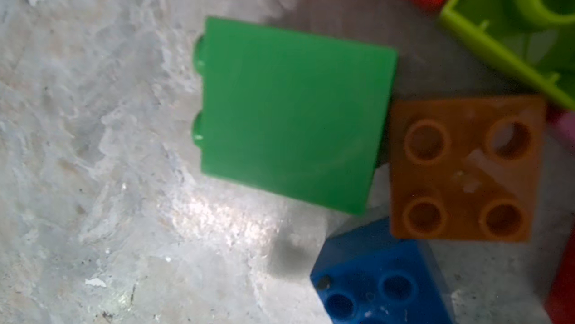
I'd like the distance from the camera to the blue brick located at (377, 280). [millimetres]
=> 80mm, roughly.
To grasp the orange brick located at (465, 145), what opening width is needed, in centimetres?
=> About 3cm.
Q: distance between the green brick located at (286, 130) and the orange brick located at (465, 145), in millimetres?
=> ~38mm
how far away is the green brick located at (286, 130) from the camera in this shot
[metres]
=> The green brick located at (286, 130) sits about 0.06m away.
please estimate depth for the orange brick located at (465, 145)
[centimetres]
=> Estimated at 7cm.
